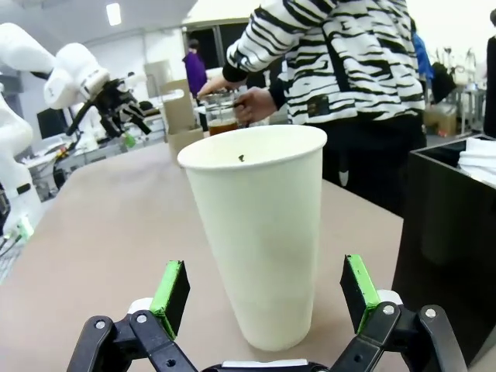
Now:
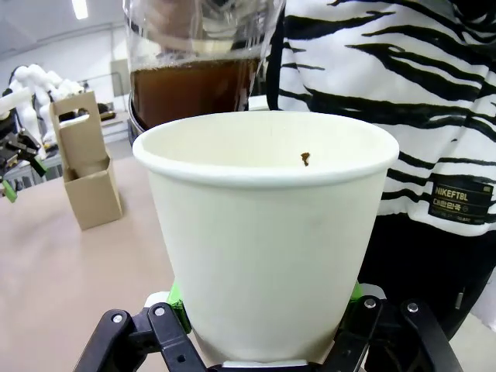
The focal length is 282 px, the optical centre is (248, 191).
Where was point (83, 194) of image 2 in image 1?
[184, 142]
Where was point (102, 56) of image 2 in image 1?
[136, 59]
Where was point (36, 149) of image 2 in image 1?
[143, 116]
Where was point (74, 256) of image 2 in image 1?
[181, 177]
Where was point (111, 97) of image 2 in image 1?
[147, 97]
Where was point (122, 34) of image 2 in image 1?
[152, 40]
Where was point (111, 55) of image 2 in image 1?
[144, 58]
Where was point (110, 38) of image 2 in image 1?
[142, 43]
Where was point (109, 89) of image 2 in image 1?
[145, 90]
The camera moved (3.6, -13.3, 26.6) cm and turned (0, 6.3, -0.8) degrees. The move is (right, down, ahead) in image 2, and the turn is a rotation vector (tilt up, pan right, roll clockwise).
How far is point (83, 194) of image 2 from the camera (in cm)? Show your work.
In image 1: (184, 142)
Lens distortion: too large to triangulate
Depth ≈ 41.2 cm
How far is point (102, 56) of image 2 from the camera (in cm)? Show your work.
In image 1: (136, 59)
Lens distortion: too large to triangulate
Depth ≈ 495.9 cm
